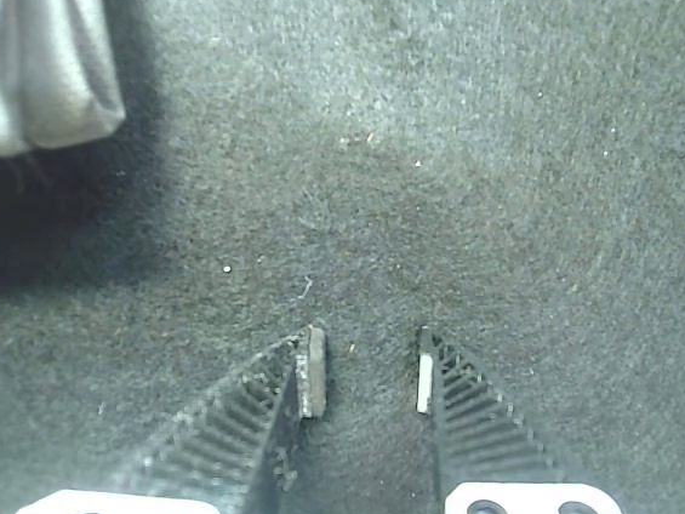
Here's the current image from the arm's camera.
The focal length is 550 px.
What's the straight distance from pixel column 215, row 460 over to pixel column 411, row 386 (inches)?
Looks like 2.7 inches.
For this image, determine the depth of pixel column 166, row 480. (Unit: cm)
Pixel column 166, row 480 sits about 7.9 centimetres away.
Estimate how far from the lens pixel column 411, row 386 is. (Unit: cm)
Approximately 14.2 centimetres.
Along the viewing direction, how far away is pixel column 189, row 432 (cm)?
About 8.7 centimetres.
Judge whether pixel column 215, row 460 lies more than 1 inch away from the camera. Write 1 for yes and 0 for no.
1
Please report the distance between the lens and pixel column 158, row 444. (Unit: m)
Approximately 0.084 metres.
